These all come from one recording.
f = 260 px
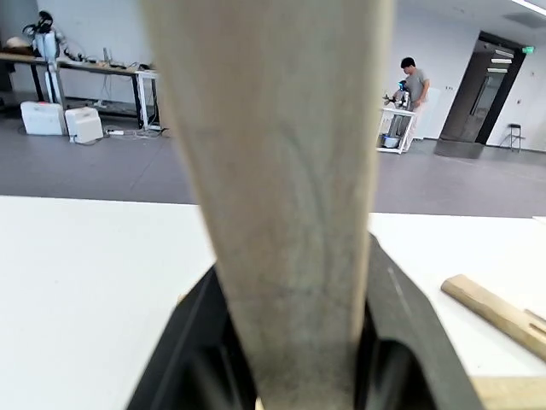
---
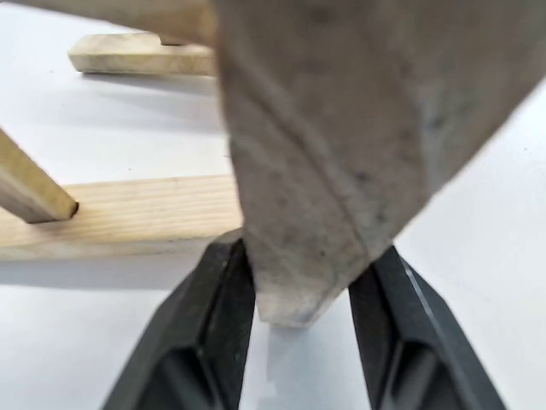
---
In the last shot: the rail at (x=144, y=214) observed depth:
4.7 inches
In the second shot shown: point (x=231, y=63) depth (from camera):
1.9 inches
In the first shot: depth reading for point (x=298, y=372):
2.4 inches
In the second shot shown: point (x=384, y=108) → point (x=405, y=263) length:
1.4 inches
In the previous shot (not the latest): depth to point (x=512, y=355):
11.1 inches
